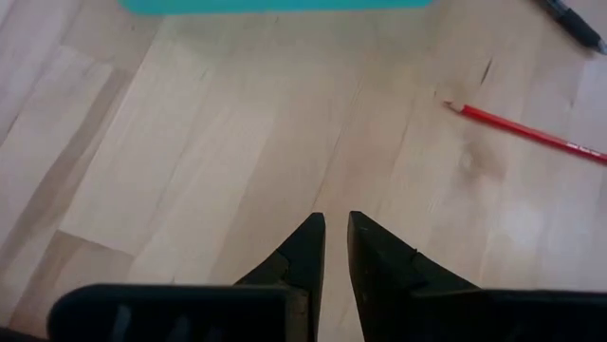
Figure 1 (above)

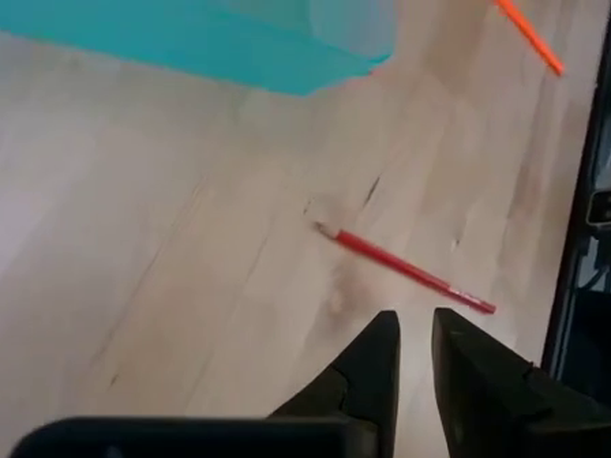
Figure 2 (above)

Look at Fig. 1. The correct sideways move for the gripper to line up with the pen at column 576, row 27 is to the right.
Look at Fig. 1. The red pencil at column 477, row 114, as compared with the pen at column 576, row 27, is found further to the left in the image.
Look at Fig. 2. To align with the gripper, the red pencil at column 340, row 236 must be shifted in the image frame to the right.
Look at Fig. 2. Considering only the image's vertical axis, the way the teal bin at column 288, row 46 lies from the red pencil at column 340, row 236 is up.
